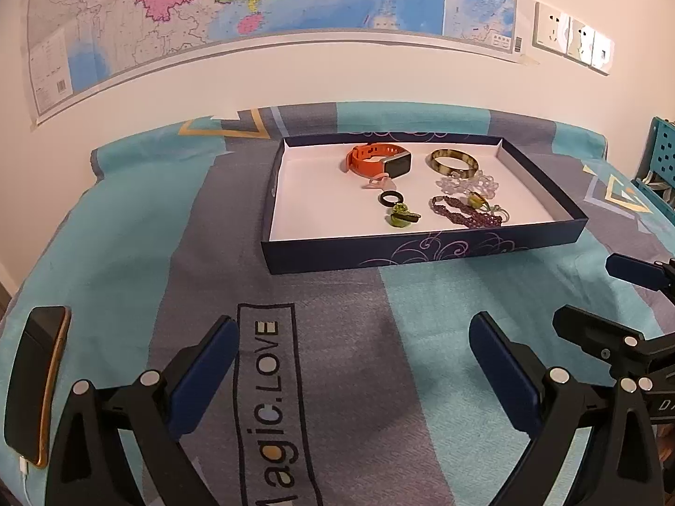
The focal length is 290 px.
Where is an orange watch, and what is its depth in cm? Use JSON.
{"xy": [396, 162], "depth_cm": 29.0}
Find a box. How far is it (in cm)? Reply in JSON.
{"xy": [321, 223], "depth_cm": 24.3}
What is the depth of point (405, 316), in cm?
17.8
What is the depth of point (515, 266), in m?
0.21
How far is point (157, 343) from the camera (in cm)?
14.9
